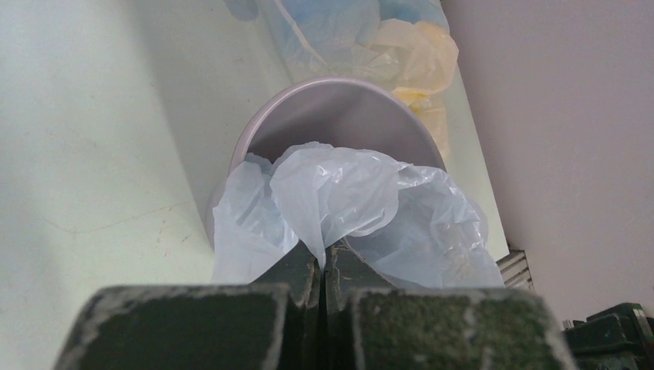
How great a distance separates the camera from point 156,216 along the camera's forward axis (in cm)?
46.3

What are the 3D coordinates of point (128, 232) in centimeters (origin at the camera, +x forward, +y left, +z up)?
(44.4, 27.0, -6.2)

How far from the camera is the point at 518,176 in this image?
82.4cm

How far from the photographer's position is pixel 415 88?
0.602 metres

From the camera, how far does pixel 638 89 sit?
0.595 meters

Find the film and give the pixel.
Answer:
[339,193]

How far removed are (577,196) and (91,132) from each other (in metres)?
0.919

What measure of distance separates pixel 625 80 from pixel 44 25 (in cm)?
93.6

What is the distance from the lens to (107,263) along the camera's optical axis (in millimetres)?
428

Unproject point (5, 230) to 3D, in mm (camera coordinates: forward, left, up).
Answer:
(383, 377, -51)

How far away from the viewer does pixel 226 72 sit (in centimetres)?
54.4

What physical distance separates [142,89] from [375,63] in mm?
375

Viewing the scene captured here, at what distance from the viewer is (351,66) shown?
571 millimetres

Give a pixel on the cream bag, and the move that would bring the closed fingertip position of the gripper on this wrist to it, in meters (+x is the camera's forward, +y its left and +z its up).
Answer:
[412,54], offset (0.417, -0.146, 0.244)

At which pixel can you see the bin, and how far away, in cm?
(339,116), 38.3 cm

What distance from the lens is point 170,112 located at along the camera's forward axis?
0.492m

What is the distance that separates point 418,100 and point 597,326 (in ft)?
1.526

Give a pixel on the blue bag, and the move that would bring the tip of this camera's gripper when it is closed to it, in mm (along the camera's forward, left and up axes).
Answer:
[332, 23], offset (391, -7, 284)

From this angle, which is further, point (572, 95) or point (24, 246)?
point (572, 95)

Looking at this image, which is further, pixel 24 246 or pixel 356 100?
pixel 24 246

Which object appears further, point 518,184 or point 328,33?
point 518,184
